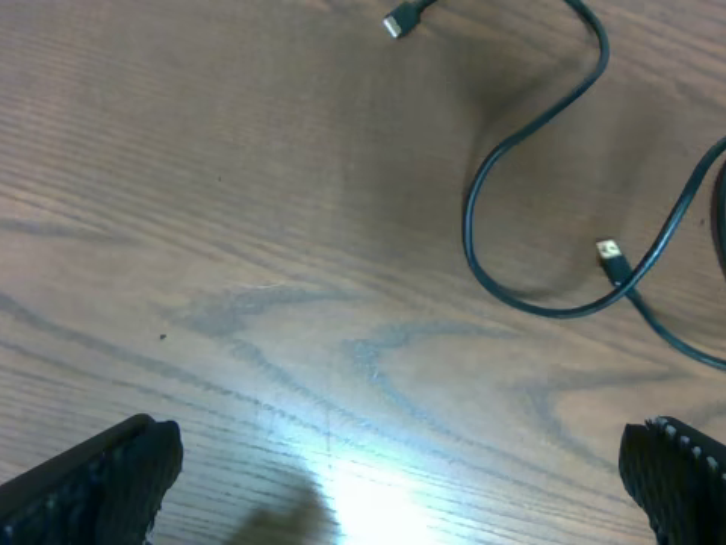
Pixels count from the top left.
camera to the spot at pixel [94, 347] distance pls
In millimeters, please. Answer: Depth: 323 mm.
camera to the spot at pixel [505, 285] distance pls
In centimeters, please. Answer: Somewhere near 31.3 cm.
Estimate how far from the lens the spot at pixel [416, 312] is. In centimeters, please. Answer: Close to 31.4 cm.
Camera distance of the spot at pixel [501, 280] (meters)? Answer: Its depth is about 0.313 m.
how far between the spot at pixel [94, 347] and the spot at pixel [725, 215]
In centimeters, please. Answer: roughly 42.1 cm
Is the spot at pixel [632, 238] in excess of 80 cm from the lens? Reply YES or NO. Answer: NO
